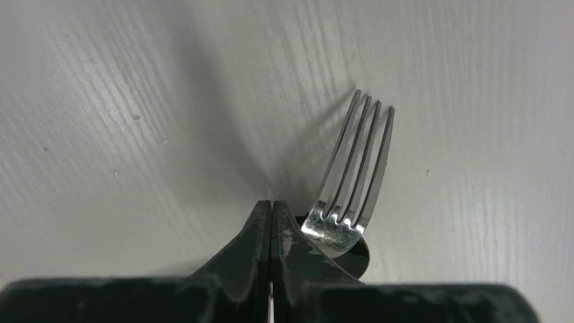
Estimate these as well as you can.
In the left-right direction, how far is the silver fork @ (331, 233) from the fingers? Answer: 2.2 cm to the right
